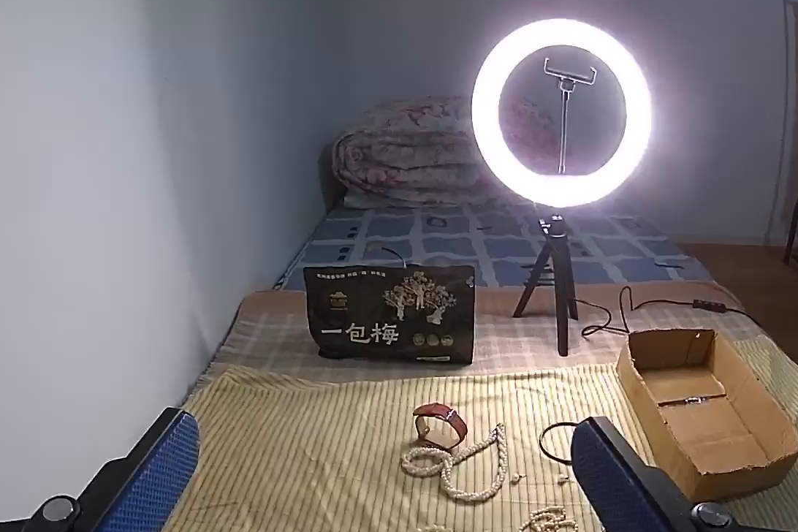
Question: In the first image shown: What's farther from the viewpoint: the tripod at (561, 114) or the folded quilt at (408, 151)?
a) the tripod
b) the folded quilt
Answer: b)

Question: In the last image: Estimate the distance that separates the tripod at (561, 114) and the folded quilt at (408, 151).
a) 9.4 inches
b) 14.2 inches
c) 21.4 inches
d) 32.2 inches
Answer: d)

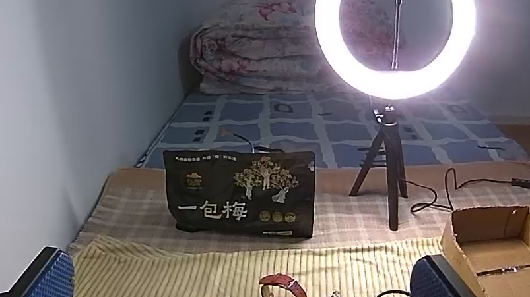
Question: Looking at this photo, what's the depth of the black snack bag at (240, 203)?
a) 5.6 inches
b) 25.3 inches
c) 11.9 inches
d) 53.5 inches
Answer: b)

